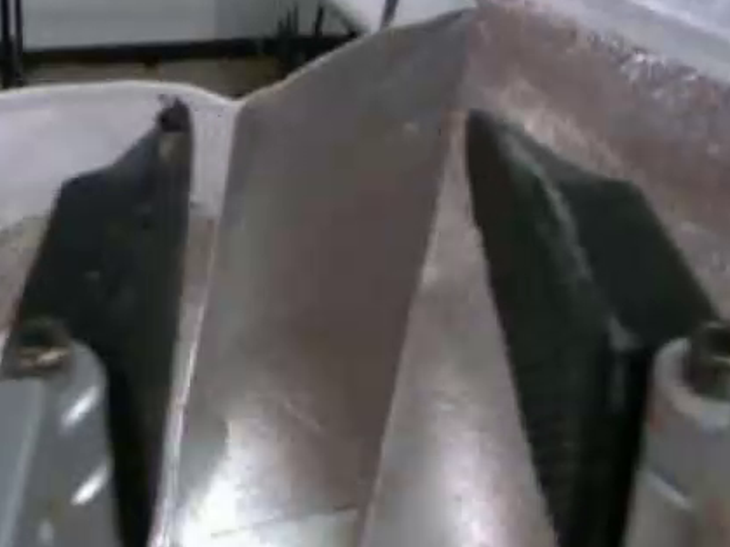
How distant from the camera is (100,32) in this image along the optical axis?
291.1 centimetres

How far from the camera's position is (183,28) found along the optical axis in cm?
306.0

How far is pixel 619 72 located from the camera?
0.961 feet

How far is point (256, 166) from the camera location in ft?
0.893

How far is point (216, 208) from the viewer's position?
0.878 ft

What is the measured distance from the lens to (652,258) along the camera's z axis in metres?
0.099

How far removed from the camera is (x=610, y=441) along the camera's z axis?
9.2 centimetres

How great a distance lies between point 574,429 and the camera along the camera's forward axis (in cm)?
9.6

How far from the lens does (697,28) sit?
27.8 cm
